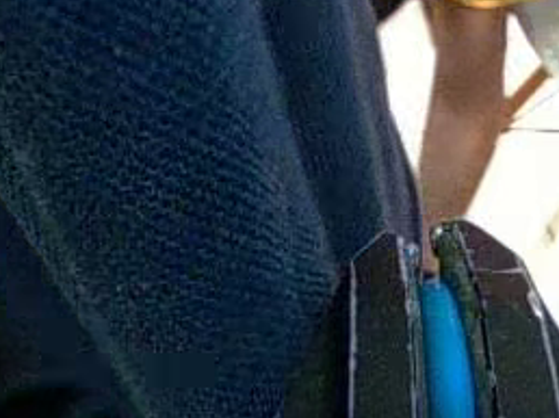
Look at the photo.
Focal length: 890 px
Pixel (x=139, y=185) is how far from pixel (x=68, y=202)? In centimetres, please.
Somewhere around 0.8 centimetres.
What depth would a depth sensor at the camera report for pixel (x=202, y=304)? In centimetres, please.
The depth is 9.5 centimetres.
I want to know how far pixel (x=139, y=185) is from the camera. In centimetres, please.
That's 8.7 centimetres.
